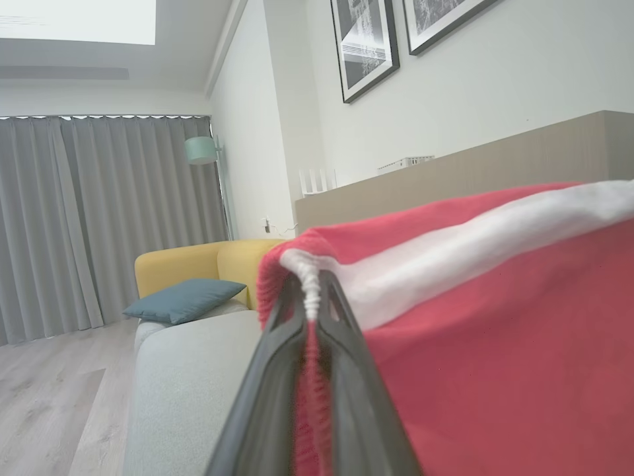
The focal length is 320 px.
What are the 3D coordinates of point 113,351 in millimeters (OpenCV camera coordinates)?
(-1497, 836, 2277)

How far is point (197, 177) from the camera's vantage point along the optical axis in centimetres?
361.5

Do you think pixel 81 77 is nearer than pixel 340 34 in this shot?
No

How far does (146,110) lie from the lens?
11.098 ft

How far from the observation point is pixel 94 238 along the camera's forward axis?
3133 mm

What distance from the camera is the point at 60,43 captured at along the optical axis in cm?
246.6

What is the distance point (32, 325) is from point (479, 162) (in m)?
3.802

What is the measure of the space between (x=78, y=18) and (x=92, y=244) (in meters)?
1.943

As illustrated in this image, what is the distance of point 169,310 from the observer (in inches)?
59.47

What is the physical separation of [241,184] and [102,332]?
1.877 m

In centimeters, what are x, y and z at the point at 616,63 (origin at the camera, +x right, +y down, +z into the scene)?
(73.8, -43.0, 78.7)

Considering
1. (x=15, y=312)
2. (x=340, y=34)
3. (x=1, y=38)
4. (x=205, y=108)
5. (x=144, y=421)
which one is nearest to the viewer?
(x=144, y=421)

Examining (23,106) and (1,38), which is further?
(23,106)

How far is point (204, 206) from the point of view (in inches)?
142.94

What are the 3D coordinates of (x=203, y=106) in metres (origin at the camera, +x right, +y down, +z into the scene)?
(-1.284, -1.480, 3.651)

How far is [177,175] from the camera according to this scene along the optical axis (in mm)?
3525

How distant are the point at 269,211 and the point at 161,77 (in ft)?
6.911

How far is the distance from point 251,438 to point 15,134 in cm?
407.4

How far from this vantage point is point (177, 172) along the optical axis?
3527mm

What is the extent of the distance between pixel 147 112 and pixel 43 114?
3.051 ft

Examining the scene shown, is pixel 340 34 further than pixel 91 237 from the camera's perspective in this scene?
No

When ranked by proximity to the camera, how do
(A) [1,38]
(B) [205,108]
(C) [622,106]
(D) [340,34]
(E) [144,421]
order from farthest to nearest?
(B) [205,108] > (A) [1,38] > (D) [340,34] > (C) [622,106] > (E) [144,421]

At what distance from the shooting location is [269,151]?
216.7cm
